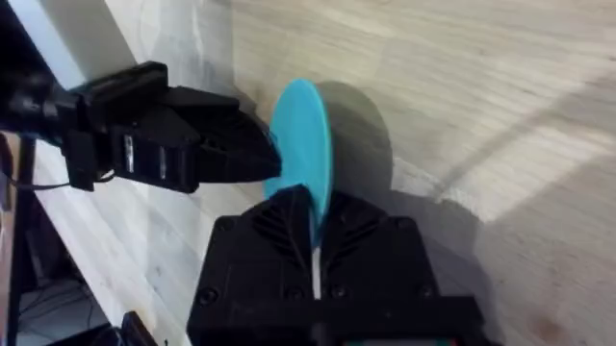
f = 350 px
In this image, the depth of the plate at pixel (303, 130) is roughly eight inches.
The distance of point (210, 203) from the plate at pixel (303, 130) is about six inches.
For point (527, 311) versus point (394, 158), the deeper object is point (394, 158).
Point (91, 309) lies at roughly eighty-five inches from the camera.
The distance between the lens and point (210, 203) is thirteen inches.
